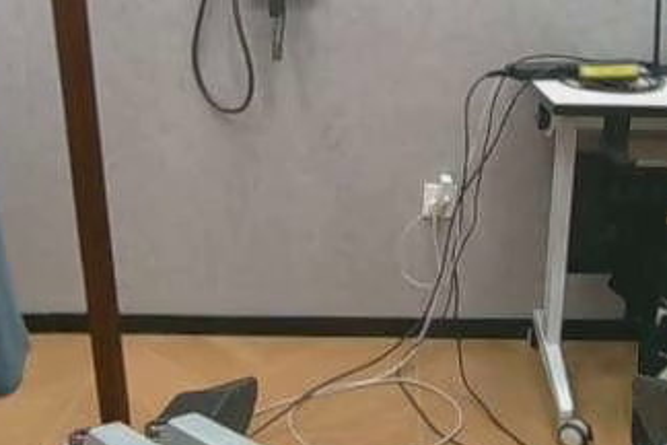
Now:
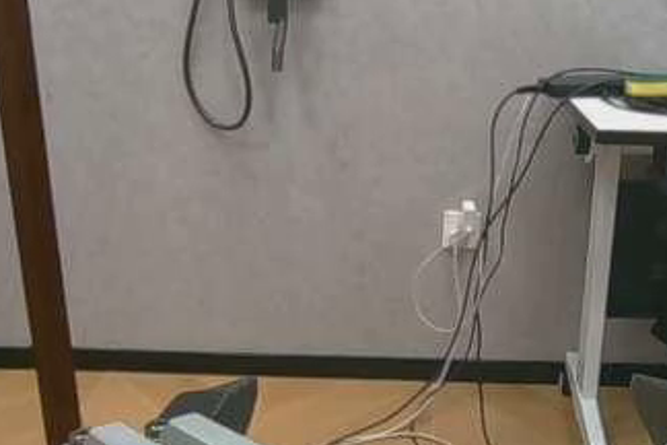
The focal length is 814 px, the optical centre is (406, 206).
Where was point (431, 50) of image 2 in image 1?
[411, 41]
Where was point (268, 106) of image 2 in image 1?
[268, 91]
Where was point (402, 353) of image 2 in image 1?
[388, 312]
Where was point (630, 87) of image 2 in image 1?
[584, 70]
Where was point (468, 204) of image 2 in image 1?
[445, 177]
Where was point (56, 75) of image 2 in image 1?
hidden
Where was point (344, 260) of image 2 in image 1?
[336, 229]
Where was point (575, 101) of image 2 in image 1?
[536, 83]
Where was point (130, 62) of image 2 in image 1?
[145, 53]
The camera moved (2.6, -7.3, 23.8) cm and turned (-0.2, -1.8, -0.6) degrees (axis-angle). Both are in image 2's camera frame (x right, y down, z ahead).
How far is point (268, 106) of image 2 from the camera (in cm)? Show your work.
Match in image 1: (268, 91)
Lens distortion: small
With the camera's turn undone = (268, 91) rotated by (0.2, 1.8, 0.6) degrees = (295, 87)
Disparity in x = 295 - 268 = 27 px
Pixels from centre = 295 - 406 = -111 px
Depth = (focal length × move right - pixels from centre × move ahead) / disparity = (814 × 2.6 - (-111) × 23.8) / 27 = (2116.4 - (-2641.8)) / 27 = 4758.2 / 27 = 176.2 cm
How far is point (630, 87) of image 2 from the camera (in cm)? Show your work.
Match in image 1: (584, 70)
Lens distortion: small
With the camera's turn undone = (584, 70) rotated by (0.2, 1.8, 0.6) degrees = (613, 68)
Disparity in y = 68 - 87 = -19 px
Pixels from centre = 68 - 206 = -138 px
Depth = (focal length × move down - pixels from centre × move ahead) / disparity = (814 × (-7.3) - (-138) × 23.8) / (-19) = (-5942.2 - (-3284.4)) / (-19) = -2657.8 / (-19) = 139.9 cm
